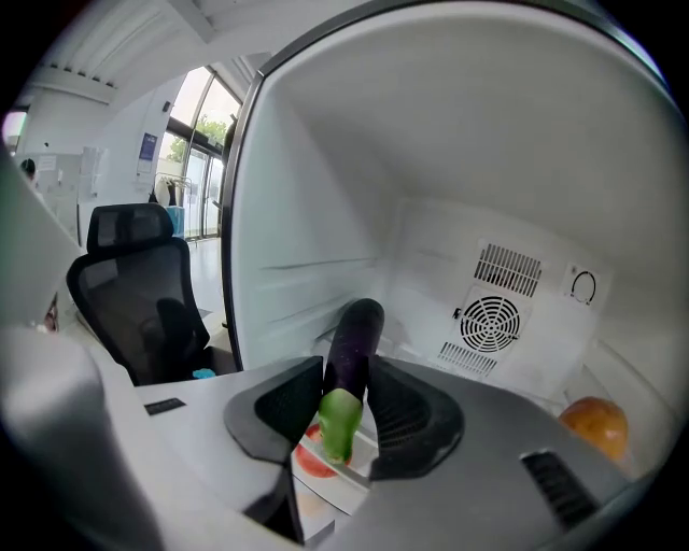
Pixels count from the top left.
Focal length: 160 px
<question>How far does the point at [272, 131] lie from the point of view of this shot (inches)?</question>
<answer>That's 2.5 inches.</answer>
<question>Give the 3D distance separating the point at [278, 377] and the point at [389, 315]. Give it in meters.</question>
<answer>My estimate is 0.201 meters.</answer>
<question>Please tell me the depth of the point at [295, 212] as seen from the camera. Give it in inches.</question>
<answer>It's about 3.8 inches away.</answer>
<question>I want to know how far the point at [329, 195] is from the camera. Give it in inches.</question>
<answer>Estimated at 4.4 inches.</answer>
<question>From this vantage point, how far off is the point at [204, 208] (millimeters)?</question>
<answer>3352 millimeters from the camera.</answer>
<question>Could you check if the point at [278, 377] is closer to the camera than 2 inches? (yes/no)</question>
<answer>no</answer>
